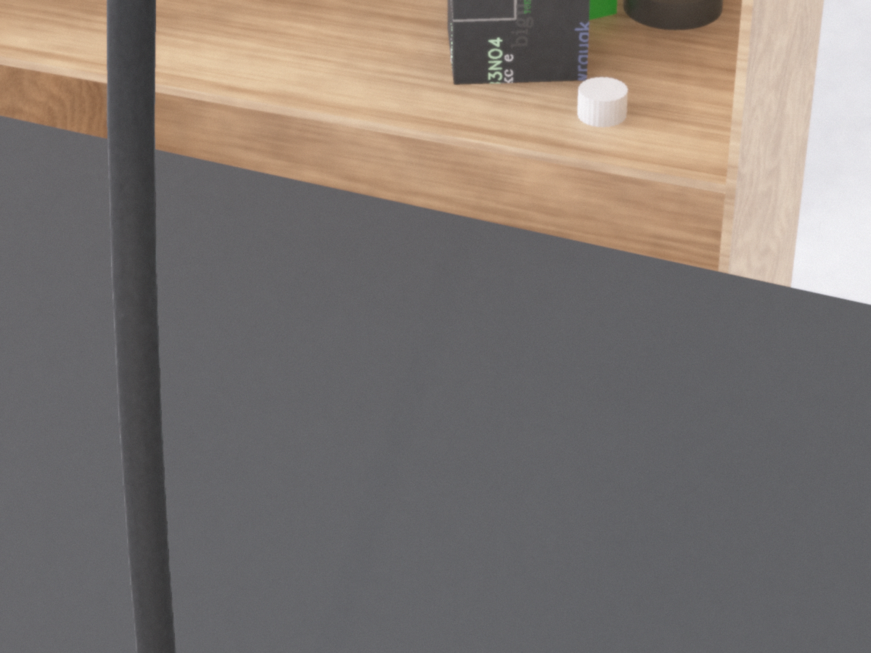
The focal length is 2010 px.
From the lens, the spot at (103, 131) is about 1.64 metres away.
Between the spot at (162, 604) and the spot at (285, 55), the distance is 0.89 metres.
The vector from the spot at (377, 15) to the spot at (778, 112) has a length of 0.27 metres.
